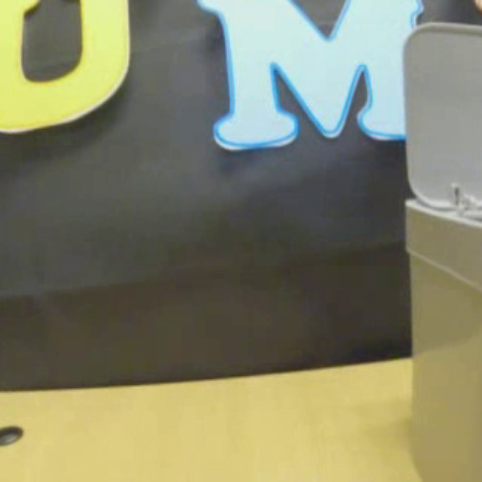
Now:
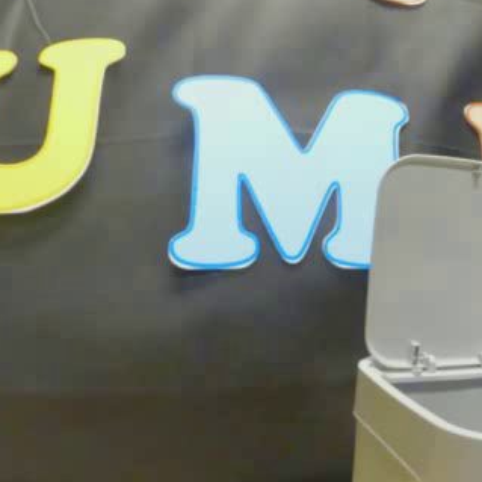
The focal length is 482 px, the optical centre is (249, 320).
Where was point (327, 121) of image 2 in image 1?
[346, 13]
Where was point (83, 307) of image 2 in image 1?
[140, 201]
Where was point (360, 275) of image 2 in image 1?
[397, 145]
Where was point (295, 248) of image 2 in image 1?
[332, 123]
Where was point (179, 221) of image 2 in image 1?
[220, 108]
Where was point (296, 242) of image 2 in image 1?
[333, 118]
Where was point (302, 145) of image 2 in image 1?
[327, 35]
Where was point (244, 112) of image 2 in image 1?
[267, 11]
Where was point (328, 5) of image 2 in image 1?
out of view
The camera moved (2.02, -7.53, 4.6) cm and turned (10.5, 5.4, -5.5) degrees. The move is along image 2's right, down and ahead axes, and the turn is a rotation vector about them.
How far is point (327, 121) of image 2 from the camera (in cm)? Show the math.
Match in image 1: (346, 13)
Lens distortion: too large to triangulate
Estimated depth ≈ 69.1 cm
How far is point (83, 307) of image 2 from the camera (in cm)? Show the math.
Match in image 1: (140, 201)
Lens distortion: too large to triangulate
Estimated depth ≈ 68.1 cm
